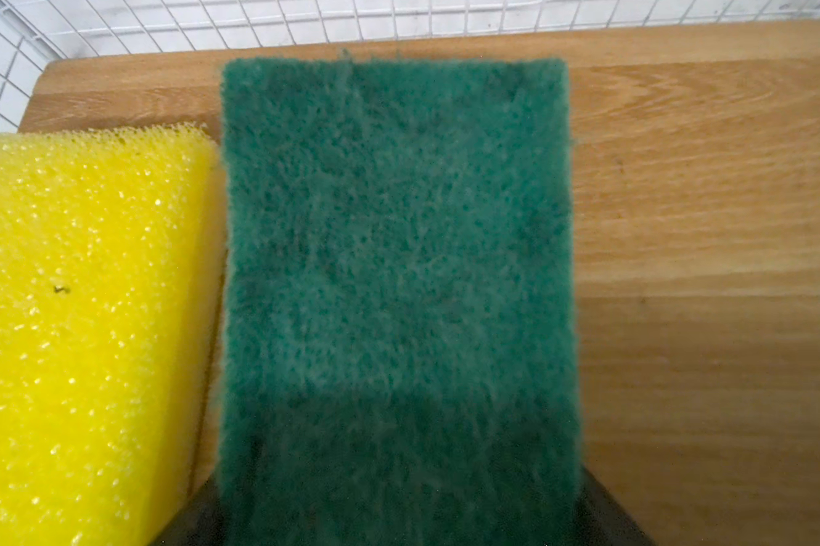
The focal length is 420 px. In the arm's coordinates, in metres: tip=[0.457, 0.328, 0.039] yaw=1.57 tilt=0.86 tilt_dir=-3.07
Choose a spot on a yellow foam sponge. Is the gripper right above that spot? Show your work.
Yellow foam sponge: at (23, 358)
Going straight down, the gripper lands at: (400, 466)
Offset right in the image ≈ -0.088 m
Offset up in the image ≈ 0.023 m
Image right, in the arm's axes = (cos(yaw), sin(yaw)) = (cos(1.57), sin(1.57)) = (0.001, 1.000)
Image up, in the arm's axes = (-sin(yaw), cos(yaw)) = (-1.000, 0.001)
Move = offset right × image right + offset up × image up = -0.088 × (0.001, 1.000) + 0.023 × (-1.000, 0.001) = (-0.023, -0.088) m
Goal = tip + move = (0.457, 0.328) + (-0.023, -0.088) = (0.434, 0.240) m
Length of the move = √((-0.023)² + (-0.088)²) = 0.091 m
Lined up (within 0.02 m)? 0.091 ≥ 0.02, so no
